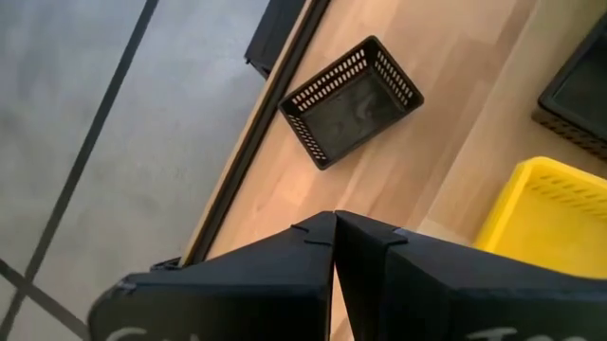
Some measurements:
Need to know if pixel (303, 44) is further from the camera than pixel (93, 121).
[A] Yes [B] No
[B]
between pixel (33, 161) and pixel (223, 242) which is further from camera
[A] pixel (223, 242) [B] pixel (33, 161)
[B]
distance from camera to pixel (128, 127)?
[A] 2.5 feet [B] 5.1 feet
[B]
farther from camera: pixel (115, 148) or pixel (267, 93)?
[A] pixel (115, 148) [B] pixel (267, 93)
[A]
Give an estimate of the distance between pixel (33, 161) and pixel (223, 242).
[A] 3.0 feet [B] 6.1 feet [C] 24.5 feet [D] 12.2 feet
[B]
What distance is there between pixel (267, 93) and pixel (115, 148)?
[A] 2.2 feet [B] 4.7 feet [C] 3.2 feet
[B]
